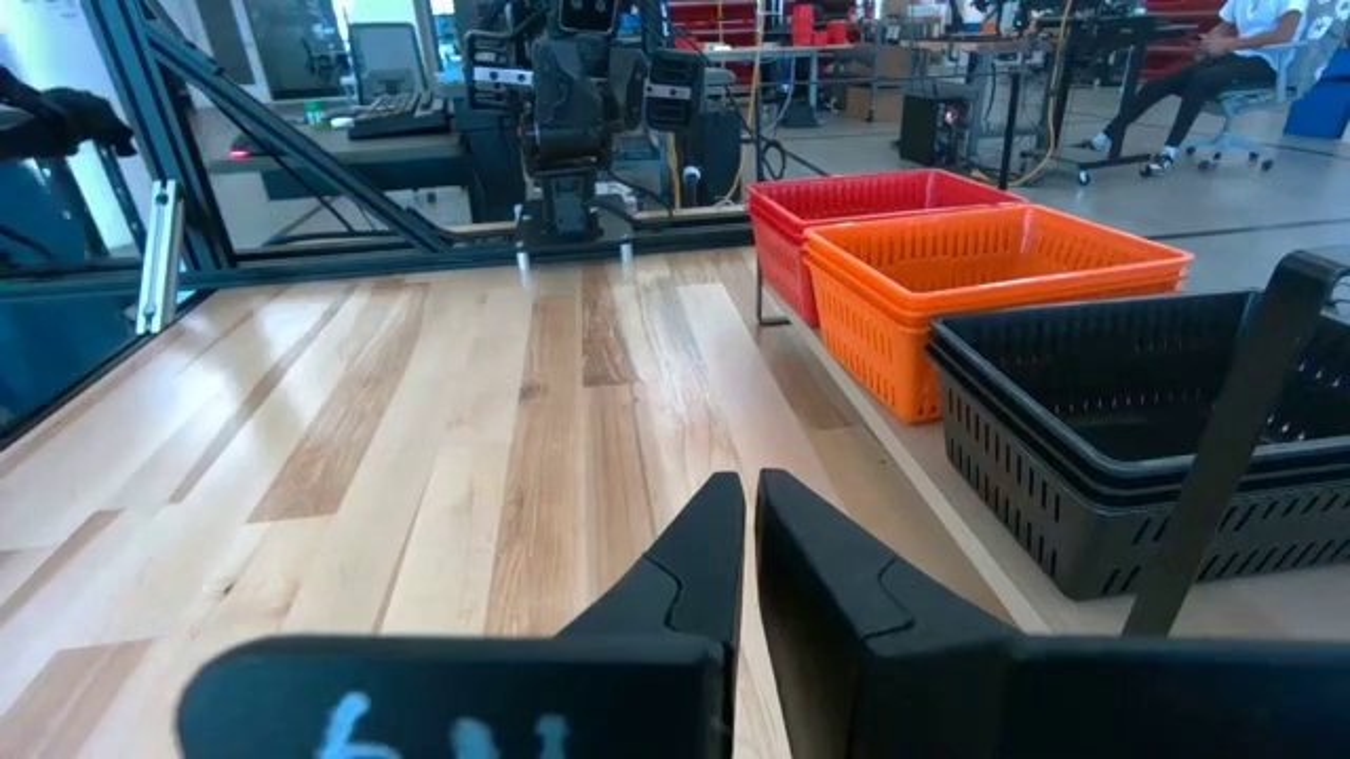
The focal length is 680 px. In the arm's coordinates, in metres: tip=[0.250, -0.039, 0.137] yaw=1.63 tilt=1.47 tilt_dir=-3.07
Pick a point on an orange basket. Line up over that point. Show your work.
Orange basket: at (874, 323)
Going straight down, the gripper lands: below the picture
Offset right in the picture ≈ 0.082 m
Offset up in the picture ≈ 0.233 m
Picture right, in the arm's axes = (cos(yaw), sin(yaw)) = (cos(1.63), sin(1.63)) = (-0.059, 0.998)
Picture up, in the arm's axes = (-sin(yaw), cos(yaw)) = (-0.998, -0.059)
Move = offset right * picture right + offset up * picture up = 0.082 * (-0.059, 0.998) + 0.233 * (-0.998, -0.059) = (-0.237, 0.068) m
Target = tip + move = (0.250, -0.039) + (-0.237, 0.068) = (0.013, 0.029) m
Distance to move = sqrt((-0.237)^2 + 0.068^2) = 0.247 m
Lined up to begin with (within 0.02 m)? 0.247 >= 0.02, so no
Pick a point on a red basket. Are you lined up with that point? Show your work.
Red basket: at (832, 192)
Going straight down, the gripper lands: below the picture
Offset right in the picture ≈ 0.095 m
Offset up in the picture ≈ 0.423 m
Picture right, in the arm's axes = (cos(yaw), sin(yaw)) = (cos(1.63), sin(1.63)) = (-0.059, 0.998)
Picture up, in the arm's axes = (-sin(yaw), cos(yaw)) = (-0.998, -0.059)
Move = offset right * picture right + offset up * picture up = 0.095 * (-0.059, 0.998) + 0.423 * (-0.998, -0.059) = (-0.428, 0.070) m
Target = tip + move = (0.250, -0.039) + (-0.428, 0.070) = (-0.178, 0.031) m
Distance to move = sqrt((-0.428)^2 + 0.070^2) = 0.434 m
Lined up (within 0.02 m)? 0.434 >= 0.02, so no
